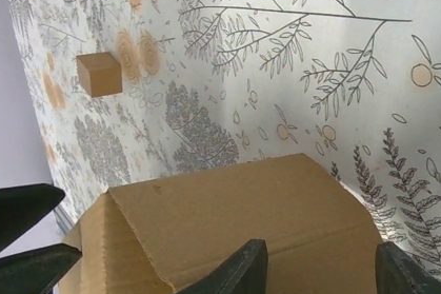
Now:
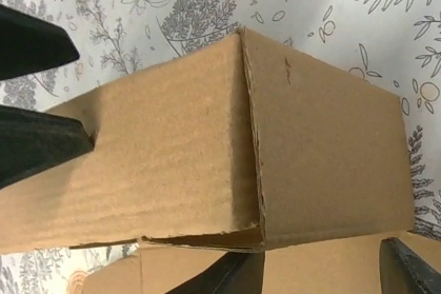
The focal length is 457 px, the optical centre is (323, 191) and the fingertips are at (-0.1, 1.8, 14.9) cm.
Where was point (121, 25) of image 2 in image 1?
[145, 125]
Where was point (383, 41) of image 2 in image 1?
[287, 99]
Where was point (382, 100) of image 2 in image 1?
[275, 162]
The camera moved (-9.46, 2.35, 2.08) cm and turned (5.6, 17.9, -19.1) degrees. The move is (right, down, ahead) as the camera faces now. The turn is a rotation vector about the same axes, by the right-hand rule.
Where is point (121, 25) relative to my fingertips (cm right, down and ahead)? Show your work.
Same point in image 1: (145, 125)
Lens distortion: small
With the camera's turn undone = (145, 125) rotated by (-5.6, -17.9, 19.1) degrees = (-9, 72)
Shift in x = -9 - 121 = -130 px
Pixels from centre = -9 - 323 = -332 px
Depth = (focal length * move right - pixels from centre * move ahead) / shift = (457 * (-9.46) - (-332) * 2.08) / (-130) = (-4323.22 - (-690.56)) / (-130) = -3632.66 / (-130) = 27.9 cm
Right of the camera = (x - centre x) * depth / focal length = (121 - 323) * 27.9 / 457 = -12.3 cm
Down from the camera = (y - centre y) * depth / focal length = (25 - 191) * 27.9 / 457 = -10.1 cm
Offset = (right, down, depth) - fingertips = (-12.3, -10.1, 27.9) - (-0.1, 1.8, 14.9) = (-12.2, -11.9, 13.0) cm
If I closed now, would that point be between the fingertips? no
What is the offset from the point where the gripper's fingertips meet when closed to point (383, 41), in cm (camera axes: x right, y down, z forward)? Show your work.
Same point in image 1: (287, 99)
Lens distortion: small
With the camera's turn undone = (287, 99) rotated by (-5.6, -17.9, 19.1) degrees = (167, 108)
Shift in x = 167 - 383 = -216 px
Pixels from centre = 167 - 323 = -156 px
Depth = (focal length * move right - pixels from centre * move ahead) / shift = (457 * (-9.46) - (-156) * 2.08) / (-216) = (-4323.22 - (-324.48)) / (-216) = -3998.74 / (-216) = 18.5 cm
Right of the camera = (x - centre x) * depth / focal length = (383 - 323) * 18.5 / 457 = 2.4 cm
Down from the camera = (y - centre y) * depth / focal length = (41 - 191) * 18.5 / 457 = -6.1 cm
Offset = (right, down, depth) - fingertips = (2.4, -6.1, 18.5) - (-0.1, 1.8, 14.9) = (2.5, -7.9, 3.6) cm
If I closed now, would that point be between the fingertips? no
